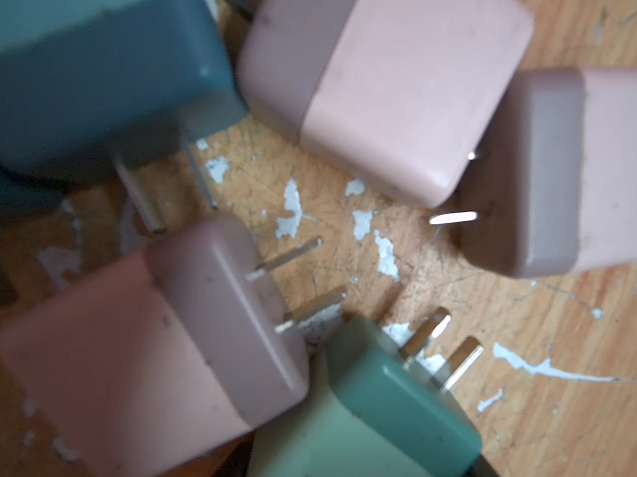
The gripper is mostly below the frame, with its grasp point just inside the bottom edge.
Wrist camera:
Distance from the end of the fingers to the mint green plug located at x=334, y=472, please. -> 0.026 m
